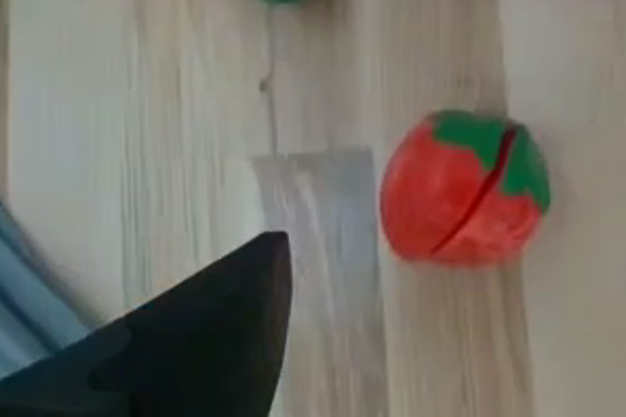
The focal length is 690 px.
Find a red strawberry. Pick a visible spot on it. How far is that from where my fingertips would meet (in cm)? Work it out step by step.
Where the fingertips would meet: pixel (460, 259), depth: about 11.0 cm
Red strawberry: pixel (466, 177), depth: about 17.3 cm
Forward = object depth - fingertip depth = 17.3 - 11.0 = 6.3 cm
Right of the fingertips: about 0.8 cm
Down from the fingertips: about -1.0 cm
Distance = sqrt(forward^2 + right^2 + down^2) = sqrt(6.3^2 + 0.8^2 + (-1.0)^2) = 6.4 cm
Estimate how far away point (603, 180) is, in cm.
20.6
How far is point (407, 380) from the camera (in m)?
0.208
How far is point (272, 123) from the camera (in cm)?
22.5
